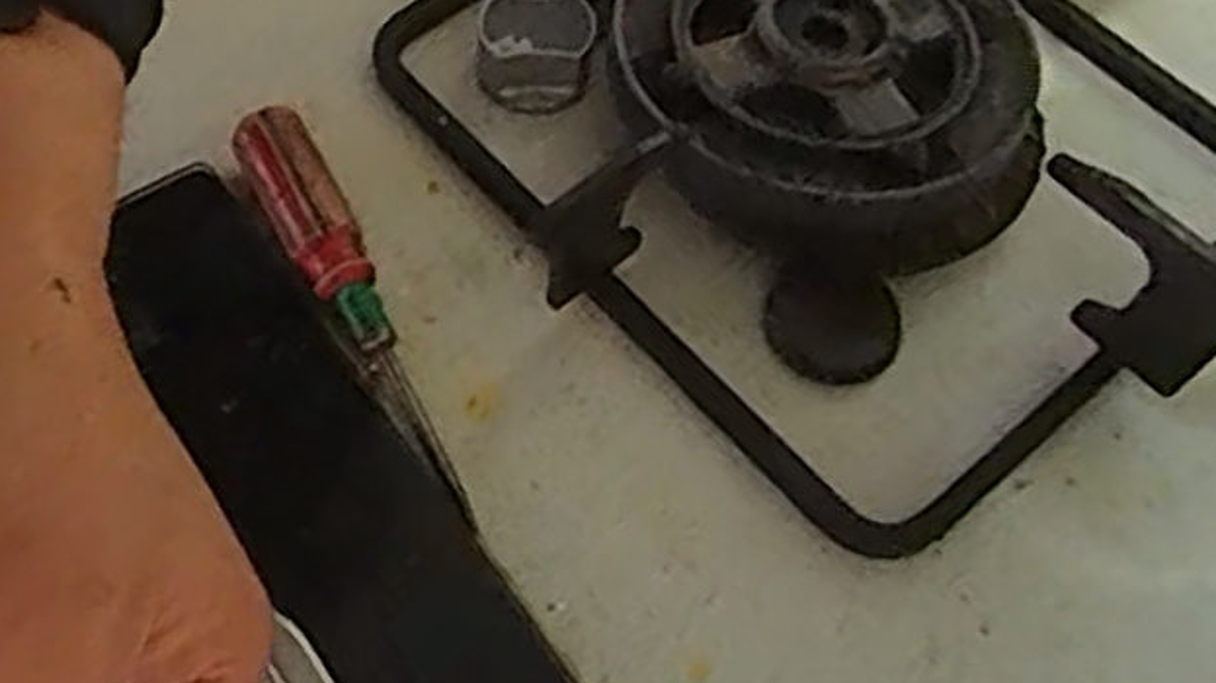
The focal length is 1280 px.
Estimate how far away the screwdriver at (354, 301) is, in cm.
36.5
